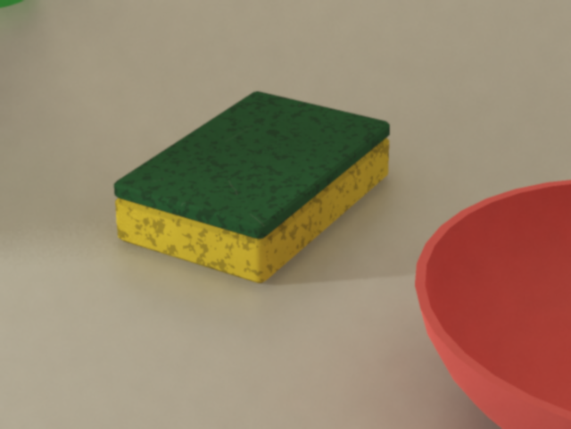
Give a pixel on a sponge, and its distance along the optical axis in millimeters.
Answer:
(252, 184), 473 millimeters

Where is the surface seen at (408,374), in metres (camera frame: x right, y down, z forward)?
(0.039, 0.051, 0.412)

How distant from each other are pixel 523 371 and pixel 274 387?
0.08m

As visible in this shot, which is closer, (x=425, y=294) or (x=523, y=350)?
(x=425, y=294)

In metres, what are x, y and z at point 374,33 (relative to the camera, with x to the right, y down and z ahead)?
(0.046, -0.094, 0.676)

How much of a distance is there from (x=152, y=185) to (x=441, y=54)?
227 millimetres

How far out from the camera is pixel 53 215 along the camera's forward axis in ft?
1.66

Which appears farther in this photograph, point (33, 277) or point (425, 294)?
point (33, 277)

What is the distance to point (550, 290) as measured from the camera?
0.43m

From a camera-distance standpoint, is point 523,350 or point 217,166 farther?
point 217,166

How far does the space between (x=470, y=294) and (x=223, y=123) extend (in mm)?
149

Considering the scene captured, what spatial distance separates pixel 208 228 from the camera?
0.46 meters

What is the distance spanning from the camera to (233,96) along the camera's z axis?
0.60 m

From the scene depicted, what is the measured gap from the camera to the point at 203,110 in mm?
591

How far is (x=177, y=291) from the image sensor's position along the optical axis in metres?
0.46

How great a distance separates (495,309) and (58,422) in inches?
5.56

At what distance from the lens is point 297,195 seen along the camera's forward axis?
466 mm

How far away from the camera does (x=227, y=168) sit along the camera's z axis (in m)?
0.48
